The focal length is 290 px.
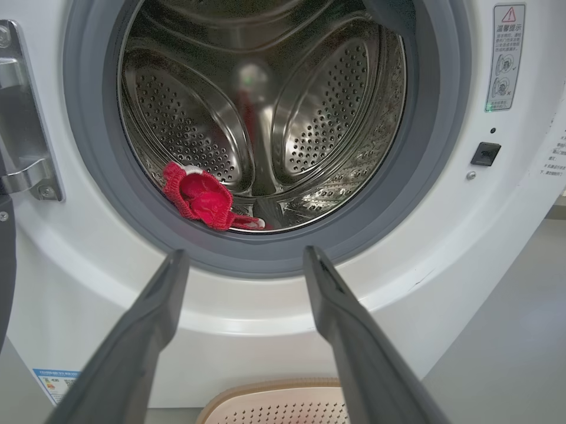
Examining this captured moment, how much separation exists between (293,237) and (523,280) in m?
0.86

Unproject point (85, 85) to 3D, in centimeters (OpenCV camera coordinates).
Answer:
(-13.9, -9.0, 18.6)

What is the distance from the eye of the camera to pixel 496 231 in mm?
303

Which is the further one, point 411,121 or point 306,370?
point 306,370

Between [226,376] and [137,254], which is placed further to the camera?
[226,376]

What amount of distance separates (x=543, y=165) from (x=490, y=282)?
0.478ft

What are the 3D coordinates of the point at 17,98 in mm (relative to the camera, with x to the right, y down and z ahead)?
(-184, -80, 176)

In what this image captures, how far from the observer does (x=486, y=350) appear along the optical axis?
2.068 feet

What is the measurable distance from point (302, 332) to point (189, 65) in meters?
0.44

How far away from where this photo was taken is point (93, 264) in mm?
266

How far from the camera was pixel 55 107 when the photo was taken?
19.1 centimetres

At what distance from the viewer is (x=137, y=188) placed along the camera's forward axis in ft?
0.82

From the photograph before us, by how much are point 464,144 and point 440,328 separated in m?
0.24

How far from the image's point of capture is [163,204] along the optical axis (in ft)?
0.94

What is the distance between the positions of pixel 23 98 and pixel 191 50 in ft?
1.05

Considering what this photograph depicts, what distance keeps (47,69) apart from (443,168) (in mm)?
331

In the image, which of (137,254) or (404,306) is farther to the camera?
(404,306)

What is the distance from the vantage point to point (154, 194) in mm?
282

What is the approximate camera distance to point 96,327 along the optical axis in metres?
0.29

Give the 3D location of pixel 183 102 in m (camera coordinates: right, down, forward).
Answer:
(-0.171, -0.189, 0.478)

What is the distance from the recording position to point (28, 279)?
0.803 feet
